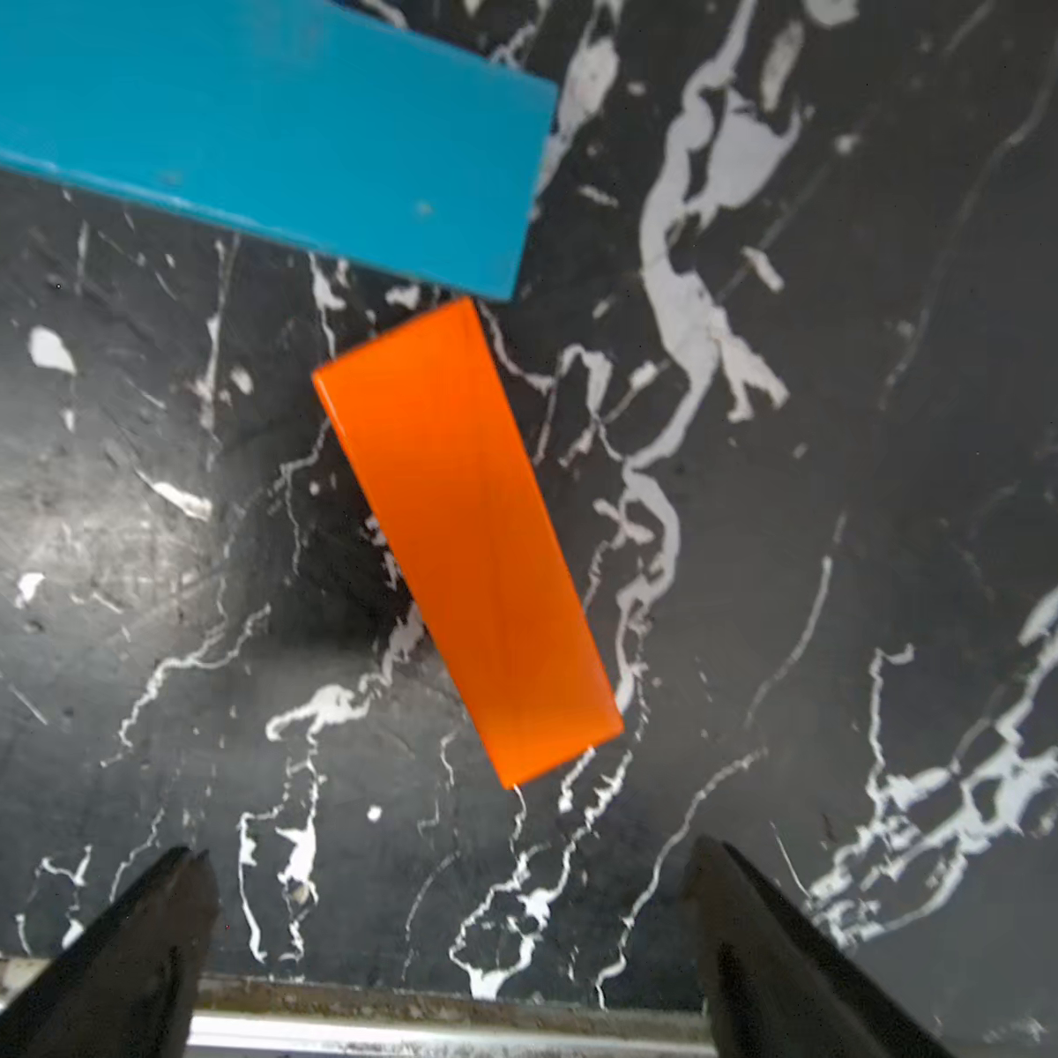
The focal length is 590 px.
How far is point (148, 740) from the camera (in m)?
0.125
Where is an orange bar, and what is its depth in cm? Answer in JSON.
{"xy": [411, 394], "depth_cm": 9.8}
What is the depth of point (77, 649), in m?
0.117
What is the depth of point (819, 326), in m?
0.119
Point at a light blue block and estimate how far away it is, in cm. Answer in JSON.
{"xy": [281, 119], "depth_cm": 8.4}
